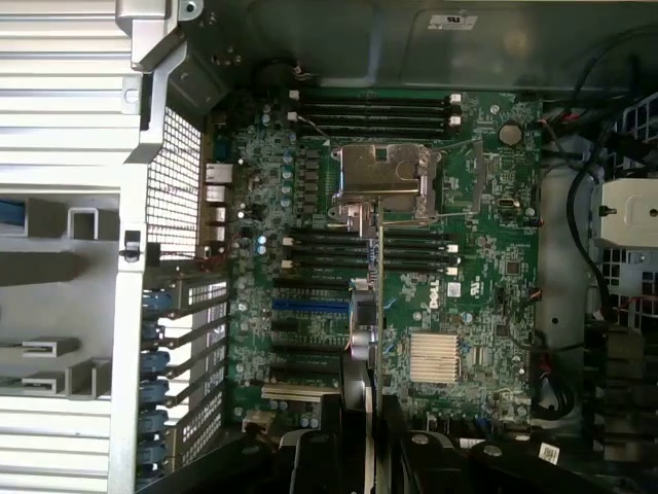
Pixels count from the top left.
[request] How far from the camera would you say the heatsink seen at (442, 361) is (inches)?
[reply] Somewhere near 14.6 inches.
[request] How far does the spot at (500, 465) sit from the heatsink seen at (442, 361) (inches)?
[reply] Roughly 11.7 inches.
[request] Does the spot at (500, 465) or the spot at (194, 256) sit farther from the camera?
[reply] The spot at (194, 256) is further.
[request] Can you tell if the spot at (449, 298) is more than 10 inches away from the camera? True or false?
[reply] true
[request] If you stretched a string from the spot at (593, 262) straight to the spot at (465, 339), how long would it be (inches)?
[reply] ~5.0 inches
